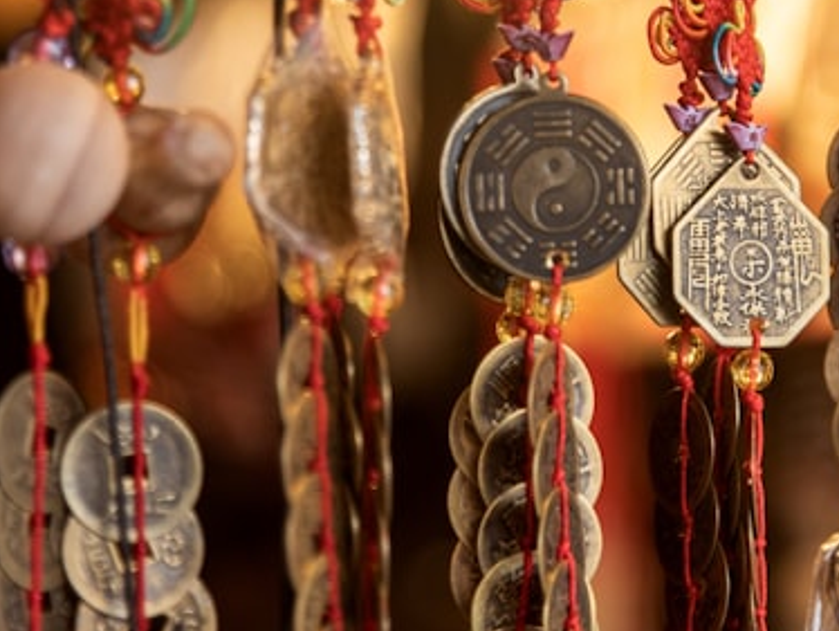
the brass coin @ (552, 185) observed depth - 64.2 centimeters
distance camera to the wooden bead @ (34, 153) - 59.4 centimeters
Euclidean the brass coin @ (552, 185)–the wooden bead @ (34, 153) - 10.3 centimeters
camera range to the spot at pixel (526, 183) - 64.0 centimeters
